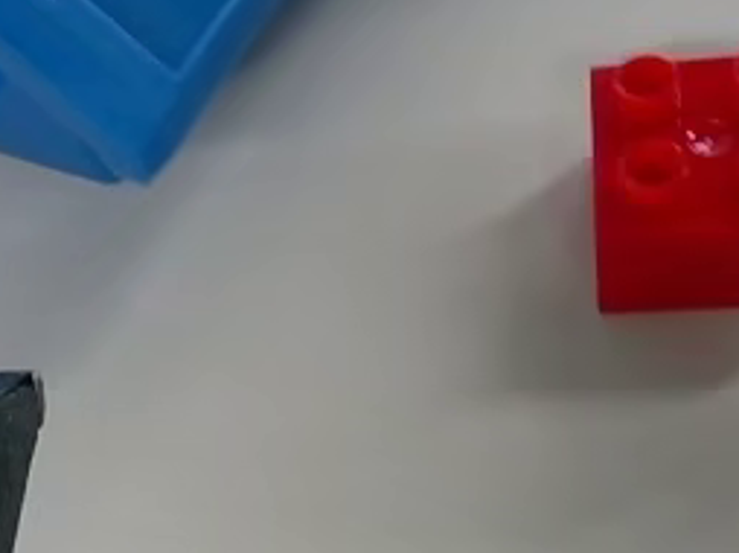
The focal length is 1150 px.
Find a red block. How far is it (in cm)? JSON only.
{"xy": [717, 199], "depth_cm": 15.0}
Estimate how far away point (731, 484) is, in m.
0.147
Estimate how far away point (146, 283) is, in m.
0.193
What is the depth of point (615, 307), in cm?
16.5
